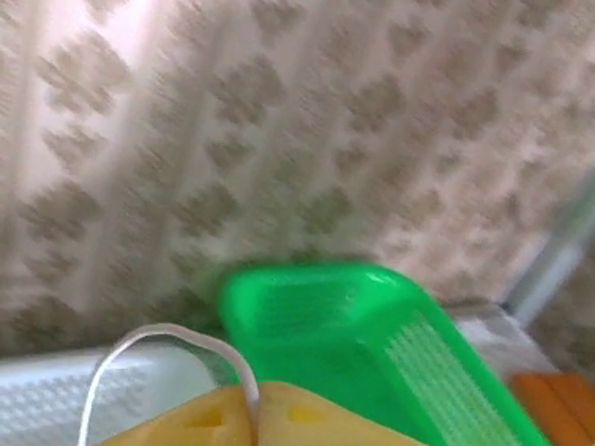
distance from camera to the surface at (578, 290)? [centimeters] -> Roughly 92.1 cm
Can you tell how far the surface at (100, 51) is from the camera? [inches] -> Roughly 17.4 in
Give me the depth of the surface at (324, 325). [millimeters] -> Roughly 738 mm
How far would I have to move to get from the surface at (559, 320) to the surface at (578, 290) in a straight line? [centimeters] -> Roughly 5.7 cm
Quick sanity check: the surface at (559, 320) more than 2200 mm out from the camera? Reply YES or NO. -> NO
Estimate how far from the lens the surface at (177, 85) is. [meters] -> Roughly 0.492 m
